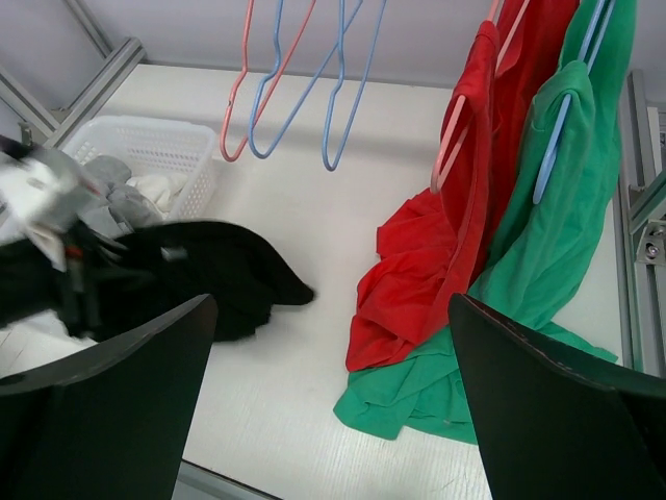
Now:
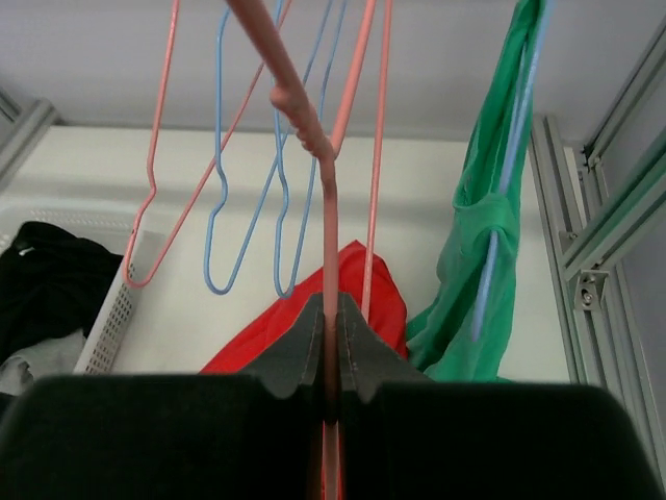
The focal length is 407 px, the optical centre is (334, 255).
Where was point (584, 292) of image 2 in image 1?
[649, 245]
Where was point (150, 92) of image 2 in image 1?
[229, 32]
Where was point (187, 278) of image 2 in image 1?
[248, 203]
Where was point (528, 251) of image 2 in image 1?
hidden
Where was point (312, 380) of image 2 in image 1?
on the gripper
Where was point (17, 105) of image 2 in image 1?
[111, 43]
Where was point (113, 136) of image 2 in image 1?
[192, 75]
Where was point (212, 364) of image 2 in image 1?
hidden
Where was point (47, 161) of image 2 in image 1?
[132, 94]
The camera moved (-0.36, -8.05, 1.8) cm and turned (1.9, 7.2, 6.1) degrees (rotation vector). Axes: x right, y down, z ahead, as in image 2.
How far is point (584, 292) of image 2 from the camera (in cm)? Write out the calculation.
Match in image 1: (649, 245)
Lens distortion: small
Without the rotation = (649, 245) rotated by (-1.9, -7.2, -6.1) degrees = (572, 231)
Shift in y = 231 - 292 = -61 px
Pixels from centre = 231 - 255 = -24 px
Depth = (focal length × move down - pixels from centre × move ahead) / shift = (407 × (-8.05) - (-24) × 1.8) / (-61) = (-3276.35 - (-43.2)) / (-61) = -3233.15 / (-61) = 53.0 cm
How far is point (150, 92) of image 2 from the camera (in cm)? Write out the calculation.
Match in image 1: (229, 32)
Lens distortion: small
Without the rotation = (229, 32) rotated by (-1.9, -7.2, -6.1) degrees = (151, 55)
Shift in y = 55 - 92 = -37 px
Pixels from centre = 55 - 255 = -200 px
Depth = (focal length × move down - pixels from centre × move ahead) / shift = (407 × (-8.05) - (-200) × 1.8) / (-37) = (-3276.35 - (-360)) / (-37) = -2916.35 / (-37) = 78.8 cm
